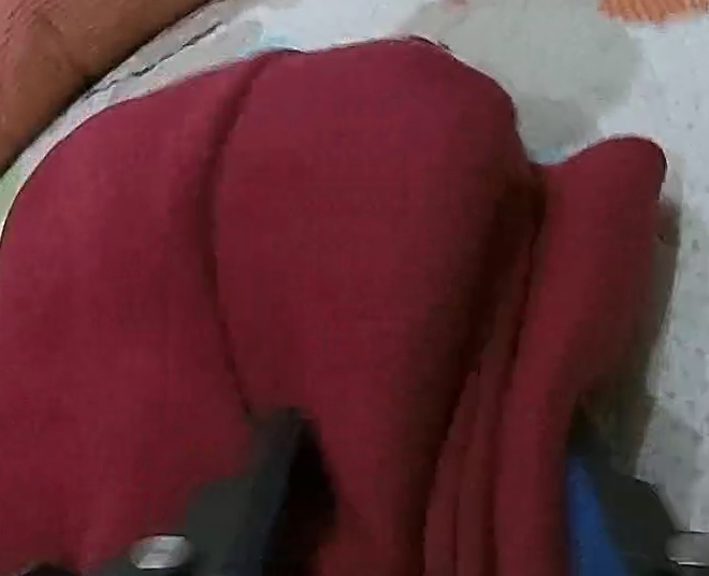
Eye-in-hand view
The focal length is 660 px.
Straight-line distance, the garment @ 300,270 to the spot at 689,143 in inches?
4.1 inches

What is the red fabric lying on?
The red fabric is lying on a pale surface with coloured patches.

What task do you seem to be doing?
I seem to be handling or folding a piece of cloth.

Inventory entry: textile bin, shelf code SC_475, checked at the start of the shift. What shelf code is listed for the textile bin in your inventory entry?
The shelf code listed for the textile bin is SC_475.

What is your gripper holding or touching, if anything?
The gripper's jaws are at the dark red fabric, and seem to be touching or gripping it.

